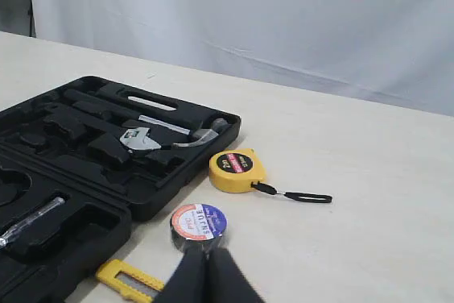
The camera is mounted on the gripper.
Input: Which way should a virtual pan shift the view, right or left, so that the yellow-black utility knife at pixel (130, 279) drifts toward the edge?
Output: Right
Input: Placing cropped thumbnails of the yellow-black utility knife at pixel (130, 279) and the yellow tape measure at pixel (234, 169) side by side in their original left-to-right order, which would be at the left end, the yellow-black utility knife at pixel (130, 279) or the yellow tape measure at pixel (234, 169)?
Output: The yellow-black utility knife
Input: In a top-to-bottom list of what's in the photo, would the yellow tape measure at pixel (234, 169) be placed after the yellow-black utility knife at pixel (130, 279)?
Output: No
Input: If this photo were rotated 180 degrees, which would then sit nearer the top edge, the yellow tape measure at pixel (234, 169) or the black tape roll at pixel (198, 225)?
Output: The black tape roll
